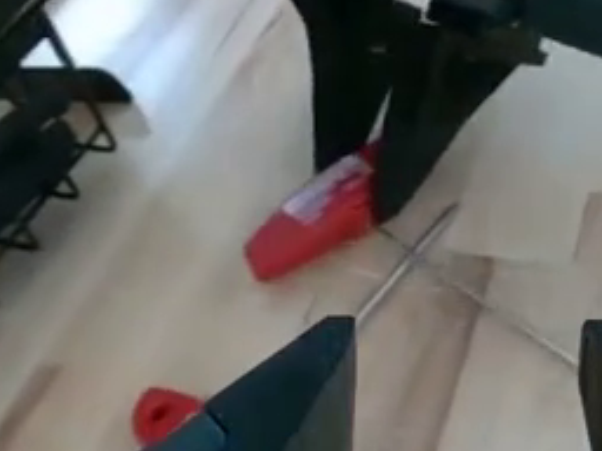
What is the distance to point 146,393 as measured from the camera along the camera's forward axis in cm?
24.2

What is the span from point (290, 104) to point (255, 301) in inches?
4.10

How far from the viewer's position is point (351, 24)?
0.26m

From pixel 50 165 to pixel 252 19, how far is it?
0.441 ft

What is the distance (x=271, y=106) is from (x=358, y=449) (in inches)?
6.67

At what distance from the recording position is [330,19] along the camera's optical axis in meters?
0.26

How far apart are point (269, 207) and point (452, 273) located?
0.08 m

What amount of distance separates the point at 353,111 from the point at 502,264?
0.08 meters

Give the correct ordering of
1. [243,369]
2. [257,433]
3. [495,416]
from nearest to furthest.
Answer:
[257,433]
[495,416]
[243,369]

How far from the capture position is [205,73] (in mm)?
372

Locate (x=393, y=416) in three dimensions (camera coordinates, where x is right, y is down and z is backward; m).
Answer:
(0.028, 0.056, -0.220)

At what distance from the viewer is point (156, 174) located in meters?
0.33

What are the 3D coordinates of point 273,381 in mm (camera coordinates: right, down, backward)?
(-3, 17, -83)

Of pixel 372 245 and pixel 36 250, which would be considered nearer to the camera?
pixel 372 245

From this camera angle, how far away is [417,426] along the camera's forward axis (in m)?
0.21

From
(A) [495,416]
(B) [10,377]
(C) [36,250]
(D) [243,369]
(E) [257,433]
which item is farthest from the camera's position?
(C) [36,250]

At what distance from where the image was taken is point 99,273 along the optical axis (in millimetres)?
304

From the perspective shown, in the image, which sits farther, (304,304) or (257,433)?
(304,304)

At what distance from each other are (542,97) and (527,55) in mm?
60

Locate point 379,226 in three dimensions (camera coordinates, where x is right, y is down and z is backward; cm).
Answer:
(2.9, 0.0, -26.8)

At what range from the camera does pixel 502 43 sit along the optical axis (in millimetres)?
222

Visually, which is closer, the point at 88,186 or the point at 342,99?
the point at 342,99

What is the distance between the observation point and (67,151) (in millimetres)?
316
